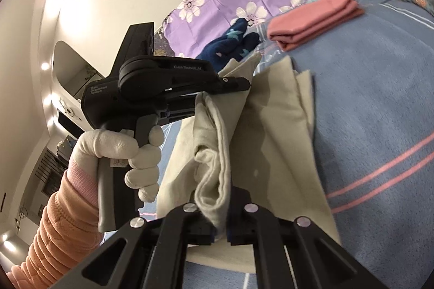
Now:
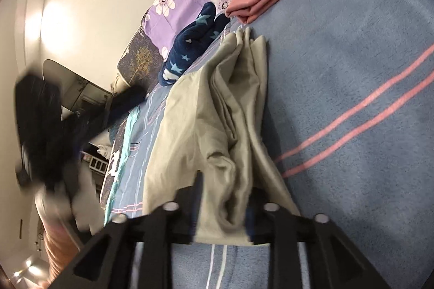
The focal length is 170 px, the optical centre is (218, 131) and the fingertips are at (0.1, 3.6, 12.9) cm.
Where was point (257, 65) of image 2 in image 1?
[304, 100]
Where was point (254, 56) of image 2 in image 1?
[301, 90]
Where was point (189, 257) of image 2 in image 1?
[214, 283]
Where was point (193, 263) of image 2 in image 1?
out of view
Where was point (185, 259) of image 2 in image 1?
[208, 284]
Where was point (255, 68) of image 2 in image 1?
[301, 103]
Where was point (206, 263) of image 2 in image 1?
out of view
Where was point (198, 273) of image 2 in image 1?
out of view
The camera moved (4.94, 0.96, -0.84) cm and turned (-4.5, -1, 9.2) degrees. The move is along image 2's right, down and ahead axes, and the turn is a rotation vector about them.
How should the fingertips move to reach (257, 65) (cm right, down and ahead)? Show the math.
Same point in image 1: (304, 100)
Lens distortion: too large to triangulate
Estimated depth ≈ 17.5 cm
Right of the camera ≈ 4.3 cm
Down from the camera ≈ -7.4 cm
From the fingertips = (right, down, depth) − fingertips = (4.3, -7.4, 17.5) − (0.1, 3.6, 12.9) = (4.2, -11.0, 4.6) cm
Between the fingers? no
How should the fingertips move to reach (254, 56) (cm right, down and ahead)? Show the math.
Same point in image 1: (301, 90)
Lens distortion: too large to triangulate
Estimated depth ≈ 18.2 cm
Right of the camera ≈ 4.2 cm
Down from the camera ≈ -8.8 cm
From the fingertips = (right, down, depth) − fingertips = (4.2, -8.8, 18.2) − (0.1, 3.6, 12.9) = (4.1, -12.4, 5.3) cm
Between the fingers? no
